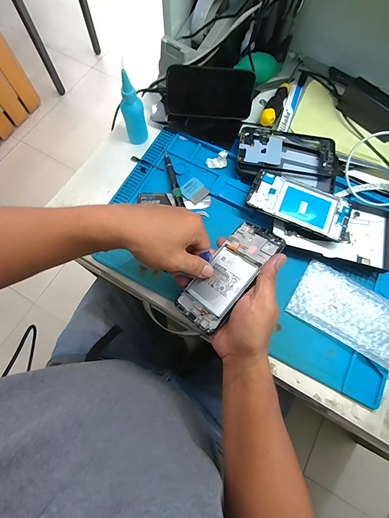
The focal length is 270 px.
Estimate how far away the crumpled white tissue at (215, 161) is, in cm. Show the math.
Edge pixels: (205, 164), (227, 152)
Real size across the view ≈ 4.3 cm
Size in pixels = sqrt((227 - 205)^2 + (164 - 152)^2) = 25 px
Depth = focal length * real size / size in pixels = 270 * 4.3 / 25 = 46.4 cm
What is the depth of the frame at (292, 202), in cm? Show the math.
Edge pixels: (251, 187), (347, 225)
Real size across the view ≈ 16.1 cm
Size in pixels = sqrt((347 - 251)^2 + (225 - 187)^2) = 103 px
Depth = focal length * real size / size in pixels = 270 * 16.1 / 103 = 42.2 cm
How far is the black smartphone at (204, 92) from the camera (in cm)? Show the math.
Edge pixels: (165, 90), (252, 95)
Real size across the view ≈ 15.0 cm
Size in pixels = sqrt((252 - 165)^2 + (95 - 90)^2) = 87 px
Depth = focal length * real size / size in pixels = 270 * 15.0 / 87 = 46.6 cm
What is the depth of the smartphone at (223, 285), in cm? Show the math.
Edge pixels: (266, 230), (191, 322)
Real size across the view ≈ 15.6 cm
Size in pixels = sqrt((266 - 191)^2 + (322 - 230)^2) = 119 px
Depth = focal length * real size / size in pixels = 270 * 15.6 / 119 = 35.4 cm
